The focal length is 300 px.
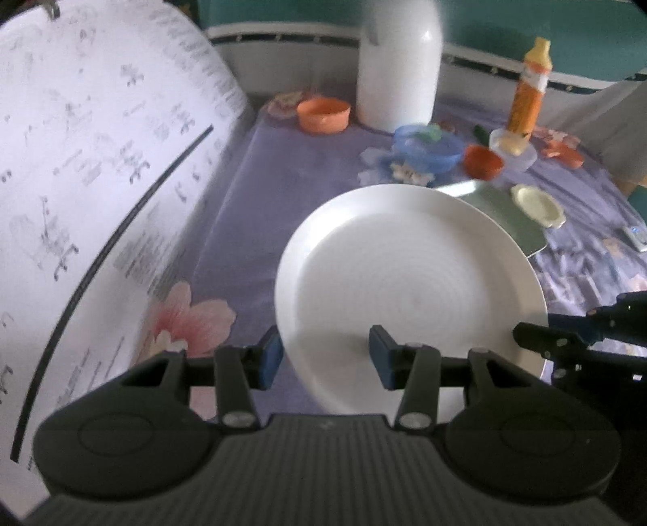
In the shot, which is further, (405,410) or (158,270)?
(158,270)

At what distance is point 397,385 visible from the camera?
104 mm

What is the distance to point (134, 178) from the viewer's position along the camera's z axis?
0.305 m

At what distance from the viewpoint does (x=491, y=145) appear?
0.421 m

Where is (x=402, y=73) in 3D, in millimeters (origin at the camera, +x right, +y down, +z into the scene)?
(123, -297, 405)

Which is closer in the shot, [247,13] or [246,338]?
[246,338]

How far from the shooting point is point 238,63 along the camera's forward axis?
0.565 metres

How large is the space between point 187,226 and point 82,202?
145 millimetres

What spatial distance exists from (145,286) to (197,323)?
88 mm

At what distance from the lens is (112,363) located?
22.5cm

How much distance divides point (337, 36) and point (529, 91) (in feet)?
1.275

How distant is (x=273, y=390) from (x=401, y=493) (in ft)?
0.635

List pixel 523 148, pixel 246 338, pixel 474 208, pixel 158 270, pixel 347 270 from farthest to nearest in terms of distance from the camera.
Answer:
pixel 523 148 > pixel 158 270 > pixel 246 338 > pixel 474 208 > pixel 347 270

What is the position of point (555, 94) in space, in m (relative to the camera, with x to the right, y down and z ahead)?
(0.511, -0.363, 0.442)

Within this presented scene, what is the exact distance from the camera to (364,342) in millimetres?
163

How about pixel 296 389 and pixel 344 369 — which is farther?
pixel 296 389

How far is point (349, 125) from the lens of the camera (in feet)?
1.650

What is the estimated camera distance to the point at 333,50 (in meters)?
0.513

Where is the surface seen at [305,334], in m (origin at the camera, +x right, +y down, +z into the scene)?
(-0.011, 0.042, 0.163)

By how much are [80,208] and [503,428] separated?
367 millimetres

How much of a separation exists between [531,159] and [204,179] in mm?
540

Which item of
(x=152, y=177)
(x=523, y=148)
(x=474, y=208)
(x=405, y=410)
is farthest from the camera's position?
(x=523, y=148)

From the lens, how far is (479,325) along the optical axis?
175mm
